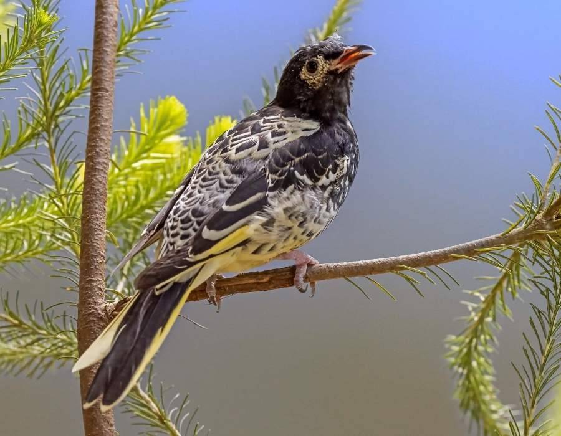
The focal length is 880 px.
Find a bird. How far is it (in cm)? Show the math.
Location: (241, 208)
Endpoints: (85, 405), (372, 50)
Size in the image = √((372 - 85)² + (405 - 50)²) = 457 px
True size ≈ 20.5 cm
Distance from the camera = focal length × true size / size in the image = 880 × 20.5 / 457 = 39.5 cm
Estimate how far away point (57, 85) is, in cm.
42.0
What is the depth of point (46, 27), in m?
0.36
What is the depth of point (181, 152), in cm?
46.6
